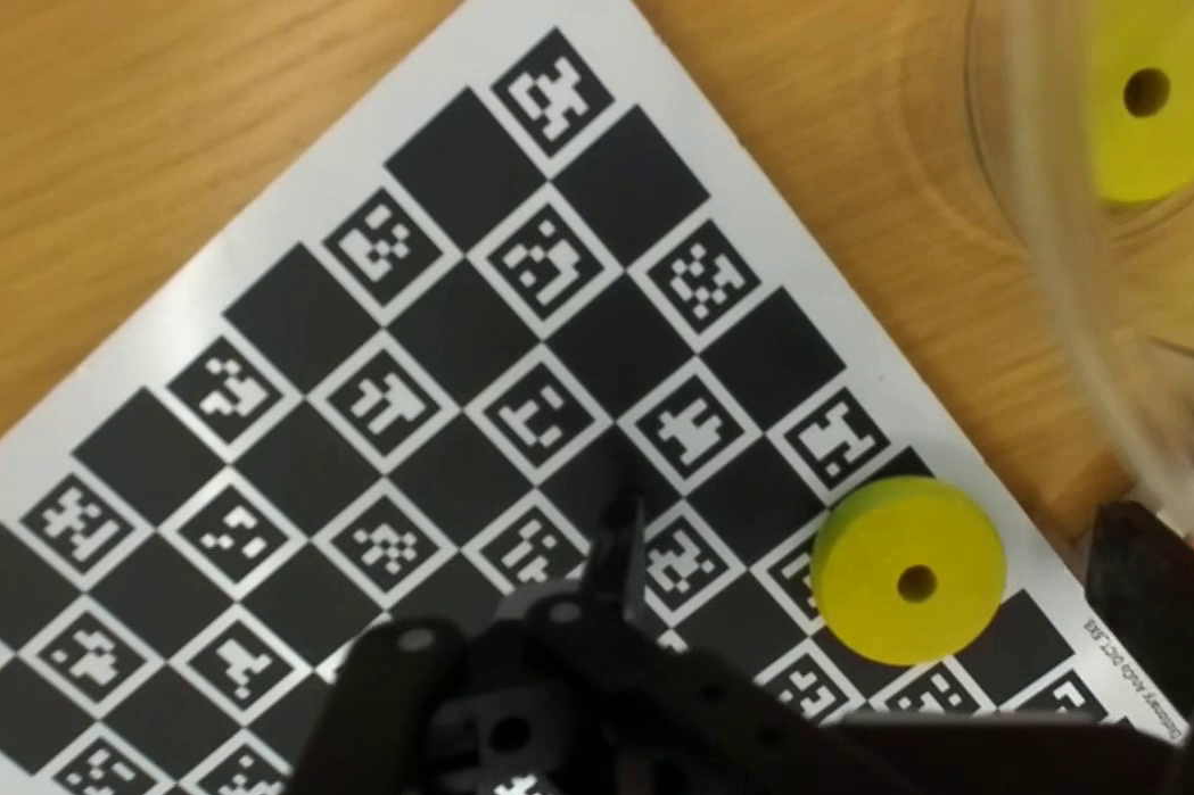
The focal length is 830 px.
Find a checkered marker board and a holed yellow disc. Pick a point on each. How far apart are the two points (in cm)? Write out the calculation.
Checkered marker board: at (519, 314), depth ≈ 15.0 cm
Holed yellow disc: at (908, 566), depth ≈ 16.1 cm
Offset across the image ≈ 8.7 cm
Depth offset = 16.1 − 15.0 = 1.1 cm
Straight-line distance = √(offset across the image² + depth offset²) = √(8.7² + 1.1²) = 8.8 cm
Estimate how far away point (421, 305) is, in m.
0.149
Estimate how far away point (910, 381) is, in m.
0.156
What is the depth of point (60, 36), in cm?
14.6
